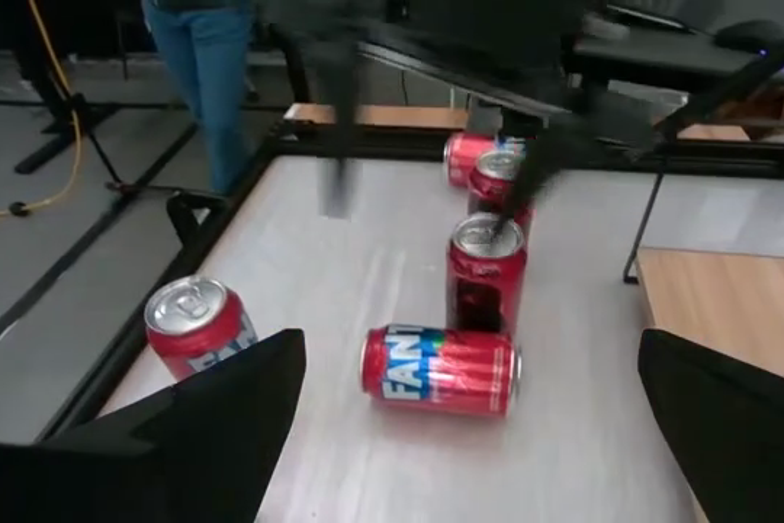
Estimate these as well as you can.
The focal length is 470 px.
Query: What is the depth gap between the gripper fingertips and the red can located at 447,371, along the approach direction only (centimeters)?
Result: 20.7 cm from the fingertips.
Query: In the tool frame, what's the up-or-down component of the offset to the red can located at 447,371 from the tool axis (centimeters)?
Result: Offset is 13.8 cm down.
